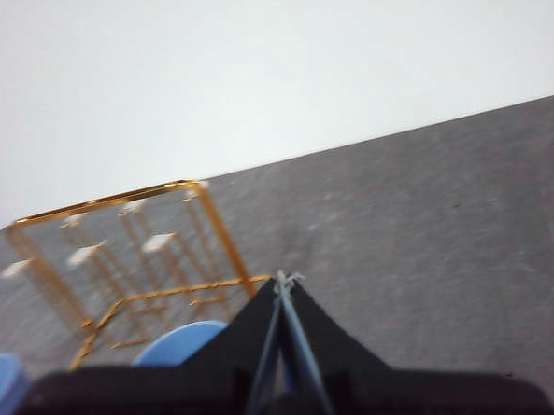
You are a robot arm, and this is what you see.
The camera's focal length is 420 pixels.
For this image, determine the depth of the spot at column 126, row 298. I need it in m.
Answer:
It's about 0.566 meters away.
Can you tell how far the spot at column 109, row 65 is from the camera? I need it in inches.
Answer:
30.8 inches from the camera.
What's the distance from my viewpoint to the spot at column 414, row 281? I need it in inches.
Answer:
Depth: 16.6 inches.
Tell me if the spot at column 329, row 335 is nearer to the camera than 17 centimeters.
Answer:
Yes
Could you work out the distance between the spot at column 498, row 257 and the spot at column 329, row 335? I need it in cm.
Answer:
~38.1 centimeters
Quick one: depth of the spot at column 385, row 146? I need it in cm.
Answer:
Somewhere near 72.0 centimeters.
